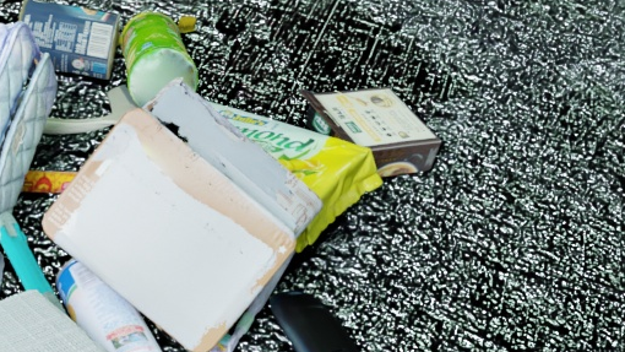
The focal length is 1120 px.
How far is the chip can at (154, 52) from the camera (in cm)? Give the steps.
Opposite edges: (143, 11), (143, 105)
Real span across the view ≈ 10.2 cm
Span in pixels = 105 - 11 = 94 px
Depth = focal length * real span / span in pixels = 1120 * 10.2 / 94 = 121.5 cm
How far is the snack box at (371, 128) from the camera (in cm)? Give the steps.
Opposite edges: (306, 91), (422, 172)
Real span across the view ≈ 15.6 cm
Span in pixels = sqrt((422 - 306)^2 + (172 - 91)^2) = 141 px
Depth = focal length * real span / span in pixels = 1120 * 15.6 / 141 = 123.9 cm
